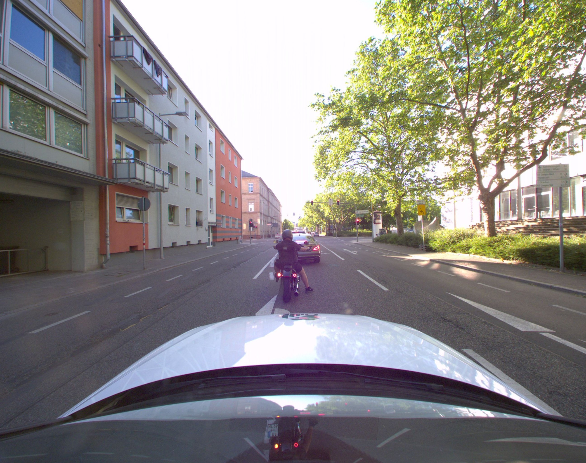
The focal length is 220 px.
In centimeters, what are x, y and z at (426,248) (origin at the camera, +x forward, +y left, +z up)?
(1467, -864, -121)

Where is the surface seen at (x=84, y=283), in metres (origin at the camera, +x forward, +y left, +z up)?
(7.19, 6.98, -1.73)

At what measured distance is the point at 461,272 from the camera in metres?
8.01

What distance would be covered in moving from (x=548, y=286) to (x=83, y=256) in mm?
15776

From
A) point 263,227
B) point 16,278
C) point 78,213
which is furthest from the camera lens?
point 263,227

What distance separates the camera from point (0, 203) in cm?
907

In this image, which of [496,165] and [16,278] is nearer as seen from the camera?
[16,278]

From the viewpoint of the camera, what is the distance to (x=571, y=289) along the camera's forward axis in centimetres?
547

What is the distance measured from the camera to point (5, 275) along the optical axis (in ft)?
26.0

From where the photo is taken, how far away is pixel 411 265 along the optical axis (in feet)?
31.4

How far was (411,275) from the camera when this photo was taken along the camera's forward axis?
753cm

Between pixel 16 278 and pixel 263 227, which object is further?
pixel 263 227

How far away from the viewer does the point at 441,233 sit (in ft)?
47.0

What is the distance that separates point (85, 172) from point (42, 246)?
11.7 ft

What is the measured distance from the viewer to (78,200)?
887 cm

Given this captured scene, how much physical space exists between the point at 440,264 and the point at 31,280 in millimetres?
15486

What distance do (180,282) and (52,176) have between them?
599 centimetres

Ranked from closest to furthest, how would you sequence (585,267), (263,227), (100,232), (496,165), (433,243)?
1. (585,267)
2. (100,232)
3. (496,165)
4. (433,243)
5. (263,227)

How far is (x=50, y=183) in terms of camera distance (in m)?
7.80

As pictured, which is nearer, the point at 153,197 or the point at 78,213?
the point at 78,213

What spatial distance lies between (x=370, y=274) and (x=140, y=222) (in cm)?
1201

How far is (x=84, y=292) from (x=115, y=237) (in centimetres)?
458

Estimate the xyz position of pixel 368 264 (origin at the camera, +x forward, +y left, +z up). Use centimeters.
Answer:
(993, -322, -154)
